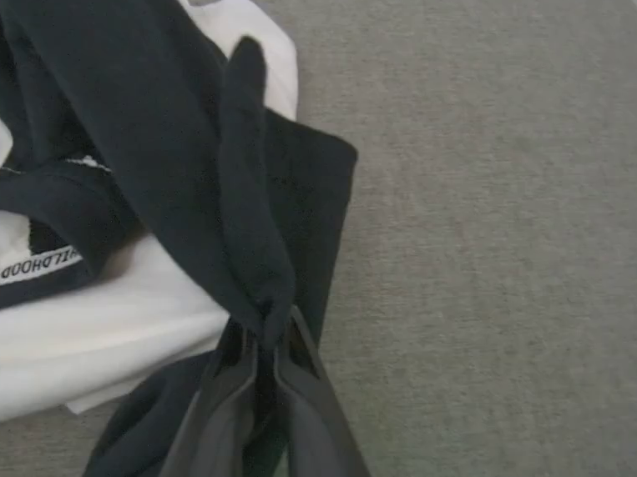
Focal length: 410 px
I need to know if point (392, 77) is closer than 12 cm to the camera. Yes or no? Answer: No
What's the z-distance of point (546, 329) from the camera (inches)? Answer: About 6.5 in
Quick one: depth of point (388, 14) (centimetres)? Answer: About 23.3 cm
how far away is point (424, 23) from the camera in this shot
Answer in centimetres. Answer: About 23.3 cm
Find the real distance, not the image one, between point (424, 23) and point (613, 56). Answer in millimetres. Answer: About 110 mm
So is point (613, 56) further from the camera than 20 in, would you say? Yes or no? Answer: No
